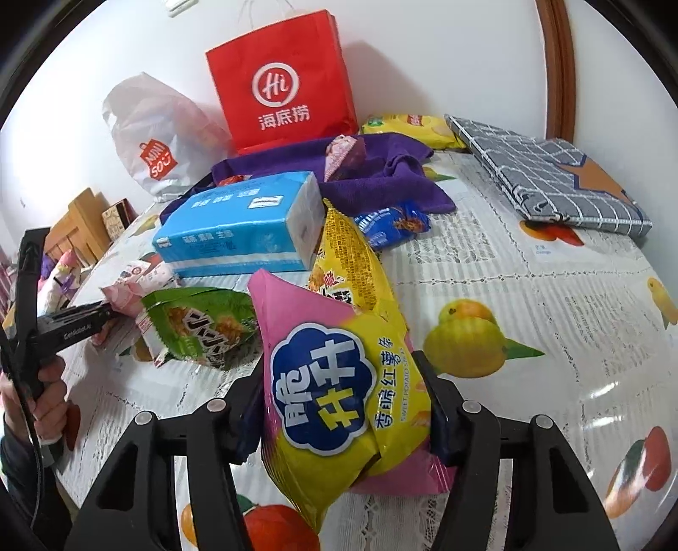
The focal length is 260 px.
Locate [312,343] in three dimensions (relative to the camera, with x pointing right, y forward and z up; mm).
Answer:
(-10, 84, -18)

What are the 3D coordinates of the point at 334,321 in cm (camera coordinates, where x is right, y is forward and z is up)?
(-0.3, 9.0, -1.2)

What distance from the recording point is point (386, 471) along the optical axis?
68 millimetres

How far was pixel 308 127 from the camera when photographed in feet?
1.252

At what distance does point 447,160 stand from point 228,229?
0.326 meters

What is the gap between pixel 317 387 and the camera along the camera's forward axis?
7.6cm

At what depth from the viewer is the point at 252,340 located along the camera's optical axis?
0.169 meters

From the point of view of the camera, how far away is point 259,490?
0.330ft

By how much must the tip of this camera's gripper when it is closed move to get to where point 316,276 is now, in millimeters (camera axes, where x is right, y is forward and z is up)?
(-17, 18, 44)

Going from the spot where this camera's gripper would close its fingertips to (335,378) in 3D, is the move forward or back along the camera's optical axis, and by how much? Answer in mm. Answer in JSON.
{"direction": "back", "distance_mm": 51}

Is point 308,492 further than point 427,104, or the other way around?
point 427,104

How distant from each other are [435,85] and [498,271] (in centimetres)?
45.7

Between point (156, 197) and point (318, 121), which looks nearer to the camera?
point (318, 121)

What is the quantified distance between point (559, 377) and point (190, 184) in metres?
0.628

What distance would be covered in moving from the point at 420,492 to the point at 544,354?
0.113 m

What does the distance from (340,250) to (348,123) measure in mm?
339

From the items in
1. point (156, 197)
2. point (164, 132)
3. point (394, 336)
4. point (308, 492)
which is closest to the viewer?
point (308, 492)

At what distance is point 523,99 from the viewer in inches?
14.01

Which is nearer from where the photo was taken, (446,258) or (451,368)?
(451,368)

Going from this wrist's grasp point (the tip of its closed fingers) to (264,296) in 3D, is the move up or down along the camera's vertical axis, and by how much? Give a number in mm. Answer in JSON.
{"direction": "up", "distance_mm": 33}

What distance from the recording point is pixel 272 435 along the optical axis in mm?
74

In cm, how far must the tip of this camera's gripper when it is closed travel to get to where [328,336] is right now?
4.9

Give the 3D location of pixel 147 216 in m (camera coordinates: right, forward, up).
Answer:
(-0.432, 0.437, 0.159)

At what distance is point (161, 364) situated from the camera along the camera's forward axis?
16.2 centimetres

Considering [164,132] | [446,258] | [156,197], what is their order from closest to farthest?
[446,258] < [164,132] < [156,197]

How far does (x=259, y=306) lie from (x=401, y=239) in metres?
0.152

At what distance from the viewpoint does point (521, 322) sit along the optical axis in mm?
145
